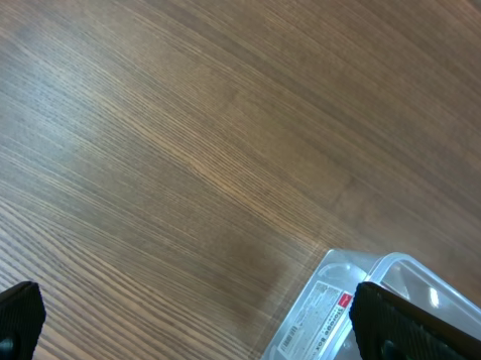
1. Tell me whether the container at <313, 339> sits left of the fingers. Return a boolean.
false
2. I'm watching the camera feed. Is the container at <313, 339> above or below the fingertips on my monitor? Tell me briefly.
The container at <313, 339> appears below the fingertips in the photo.
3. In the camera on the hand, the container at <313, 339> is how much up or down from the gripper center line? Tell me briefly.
Should be 16.4 centimetres down.
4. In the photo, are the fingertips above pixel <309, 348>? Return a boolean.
True.
